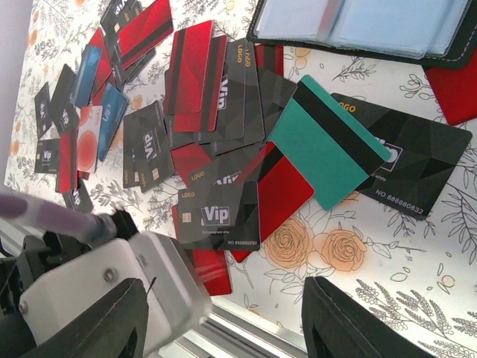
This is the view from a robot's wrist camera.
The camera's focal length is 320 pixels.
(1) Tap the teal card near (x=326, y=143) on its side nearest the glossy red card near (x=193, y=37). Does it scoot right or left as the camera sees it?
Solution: Right.
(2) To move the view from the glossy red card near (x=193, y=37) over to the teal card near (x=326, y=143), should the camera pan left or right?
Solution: Right.
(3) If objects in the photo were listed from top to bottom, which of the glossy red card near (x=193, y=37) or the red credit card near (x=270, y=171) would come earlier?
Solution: The glossy red card.
